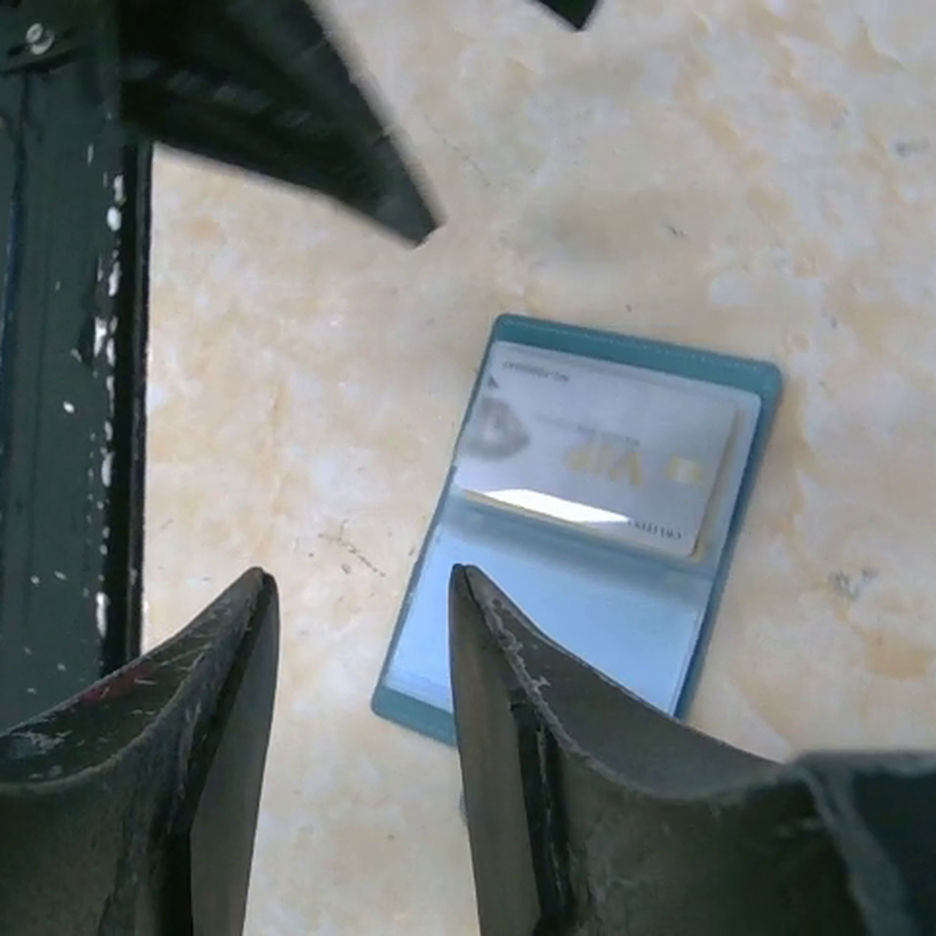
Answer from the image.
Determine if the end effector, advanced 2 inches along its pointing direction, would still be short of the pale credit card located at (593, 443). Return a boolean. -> true
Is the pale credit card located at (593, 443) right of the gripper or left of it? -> I'm going with right.
